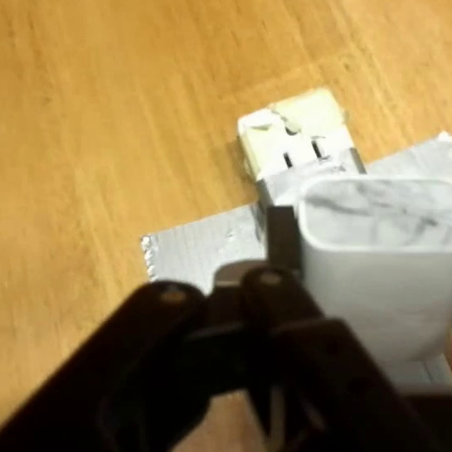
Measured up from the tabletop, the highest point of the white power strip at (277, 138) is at 0.030 m.
